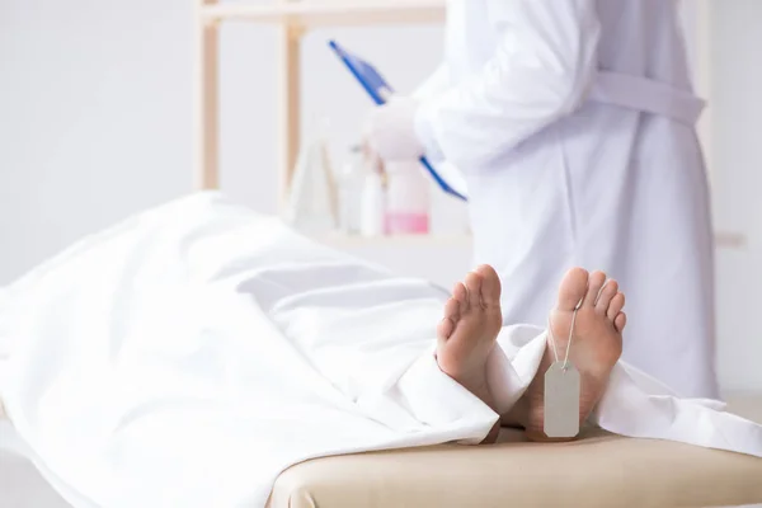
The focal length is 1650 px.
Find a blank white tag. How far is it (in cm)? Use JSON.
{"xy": [561, 400], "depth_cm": 199.1}
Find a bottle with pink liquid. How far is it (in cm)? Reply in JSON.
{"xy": [407, 198], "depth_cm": 333.6}
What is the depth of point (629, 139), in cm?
240.2
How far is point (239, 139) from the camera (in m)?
4.102
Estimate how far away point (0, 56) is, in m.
4.198
